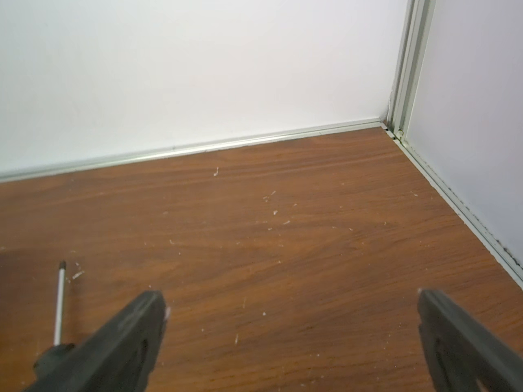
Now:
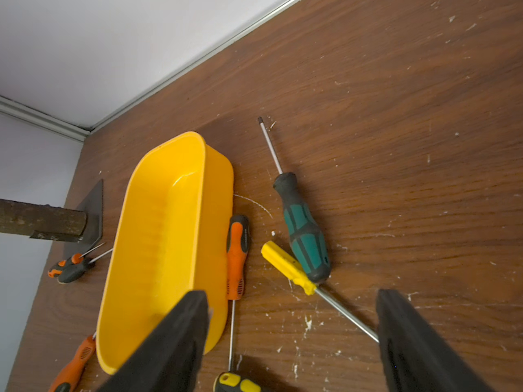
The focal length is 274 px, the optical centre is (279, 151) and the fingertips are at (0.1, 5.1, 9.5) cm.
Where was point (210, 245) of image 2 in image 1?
out of view
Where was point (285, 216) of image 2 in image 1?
out of view
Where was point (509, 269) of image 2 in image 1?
out of view
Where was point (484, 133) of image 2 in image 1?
[285, 316]
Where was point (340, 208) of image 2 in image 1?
out of view
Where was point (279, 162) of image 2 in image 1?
[62, 329]
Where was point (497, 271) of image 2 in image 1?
out of view
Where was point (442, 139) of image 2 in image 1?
[251, 318]
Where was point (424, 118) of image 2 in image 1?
[241, 294]
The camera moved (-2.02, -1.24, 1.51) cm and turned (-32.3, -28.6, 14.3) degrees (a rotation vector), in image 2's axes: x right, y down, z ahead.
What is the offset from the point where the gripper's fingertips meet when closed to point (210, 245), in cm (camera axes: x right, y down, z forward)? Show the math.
Same point in image 1: out of view, so can't triangulate
Estimated depth ≈ 30.0 cm
Right of the camera ≈ -7.6 cm
Down from the camera ≈ 9.6 cm
From the fingertips = (right, down, depth) − fingertips = (-7.6, 9.6, 30.0) − (0.1, 5.1, 9.5) = (-7.7, 4.5, 20.5) cm
Between the fingers? no
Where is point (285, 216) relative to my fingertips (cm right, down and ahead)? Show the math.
Same point in image 1: out of view, so can't triangulate
Estimated depth ≈ 28.2 cm
Right of the camera ≈ 0.6 cm
Down from the camera ≈ 6.3 cm
From the fingertips = (right, down, depth) − fingertips = (0.6, 6.3, 28.2) − (0.1, 5.1, 9.5) = (0.5, 1.2, 18.7) cm
Between the fingers? no
